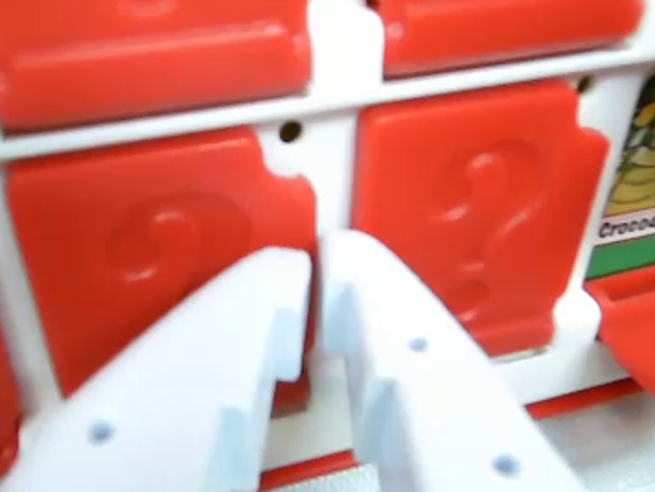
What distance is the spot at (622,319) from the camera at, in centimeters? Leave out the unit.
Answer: 8.8
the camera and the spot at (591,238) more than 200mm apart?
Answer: no
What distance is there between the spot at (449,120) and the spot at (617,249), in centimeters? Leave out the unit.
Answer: 4.5
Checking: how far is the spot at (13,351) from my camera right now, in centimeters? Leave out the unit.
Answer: 6.1
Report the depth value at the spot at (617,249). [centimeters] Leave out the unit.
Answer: 9.5
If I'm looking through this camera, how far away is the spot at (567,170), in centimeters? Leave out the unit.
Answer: 7.1
